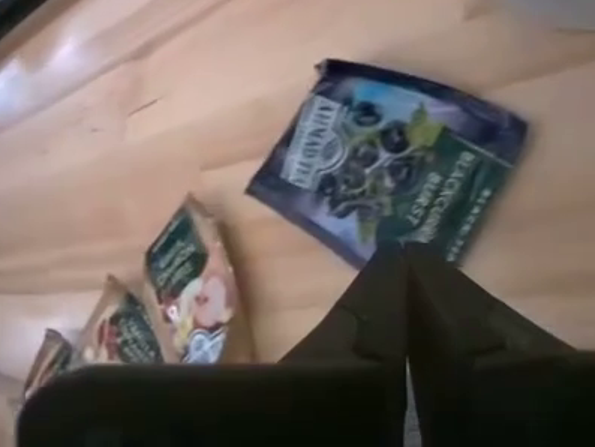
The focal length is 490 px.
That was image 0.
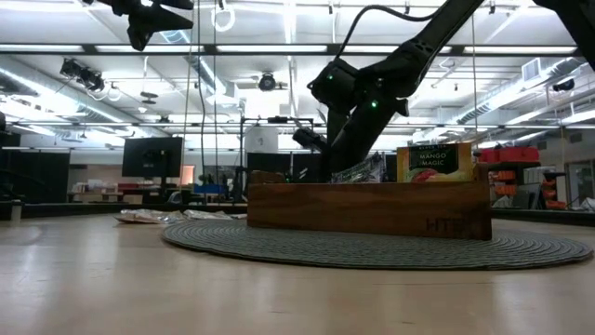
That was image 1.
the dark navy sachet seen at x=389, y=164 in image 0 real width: 63 mm.
